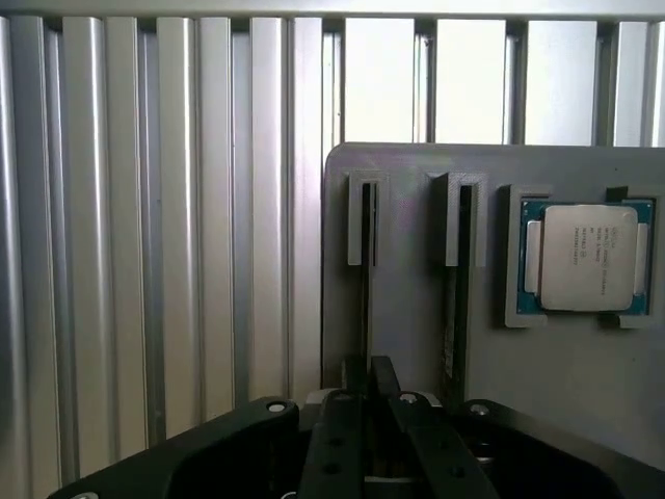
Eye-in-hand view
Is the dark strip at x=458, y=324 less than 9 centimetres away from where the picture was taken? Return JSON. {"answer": false}
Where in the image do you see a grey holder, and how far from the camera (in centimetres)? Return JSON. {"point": [404, 312], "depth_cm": 17.6}
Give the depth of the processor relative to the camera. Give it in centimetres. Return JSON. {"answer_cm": 16.0}
